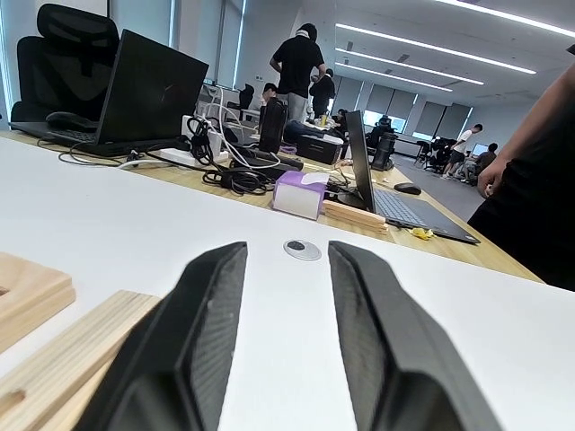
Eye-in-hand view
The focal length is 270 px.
Operator: Check if the spot at (260,365) is closer to camera than the spot at (406,234). Write 1 for yes and 0 for no.
Robot: 1
Operator: In this image, which is closer: the spot at (498,192) or the spot at (315,386)? Reply in plain English.
Robot: Going with the spot at (315,386).
Operator: Under 300 mm from the camera, the spot at (0,165)? Write 1 for yes and 0 for no.
Robot: 0
Operator: What's the z-distance of the spot at (55,198) from the camera? Give it in mm. No need to be exact. Reply in plain English.
Robot: About 369 mm from the camera.
Operator: From this vantage point, how far off is the spot at (141,266)? Give it in mm. No need to be exact. Reply in plain English.
Robot: The camera is 283 mm from the spot at (141,266).
Operator: How much is the distance from the spot at (406,234) to the spot at (0,165)? Give it in mm. No need to be exact. Reply in plain English.
Robot: ~736 mm
Operator: Could you tell me how far apart the spot at (498,192) and the spot at (260,365) really are? Give it in mm. No need to be exact. Reply in plain English.
Robot: About 984 mm apart.
